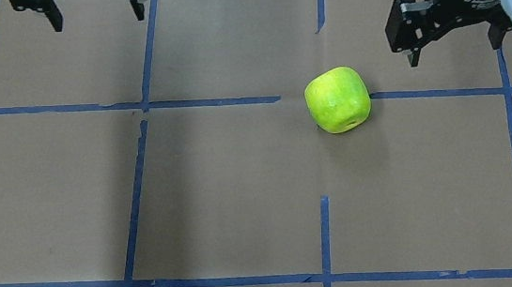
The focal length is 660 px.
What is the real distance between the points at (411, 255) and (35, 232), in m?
0.473
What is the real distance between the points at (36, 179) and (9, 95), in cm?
13.4
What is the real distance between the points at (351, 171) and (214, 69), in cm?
23.9
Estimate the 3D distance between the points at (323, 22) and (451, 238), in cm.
34.8
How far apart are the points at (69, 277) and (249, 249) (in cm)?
22.3
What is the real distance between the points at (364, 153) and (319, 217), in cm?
10.2
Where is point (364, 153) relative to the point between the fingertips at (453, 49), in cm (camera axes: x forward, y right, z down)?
13.2, -8.5, 12.3
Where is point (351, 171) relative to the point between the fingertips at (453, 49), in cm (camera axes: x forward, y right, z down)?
12.2, -10.2, 14.5
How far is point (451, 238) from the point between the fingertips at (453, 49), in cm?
23.9
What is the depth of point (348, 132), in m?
0.860
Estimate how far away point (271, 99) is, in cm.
88.7
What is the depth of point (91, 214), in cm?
83.5
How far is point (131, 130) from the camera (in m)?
0.876
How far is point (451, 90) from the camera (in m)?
0.875
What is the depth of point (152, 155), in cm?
86.4
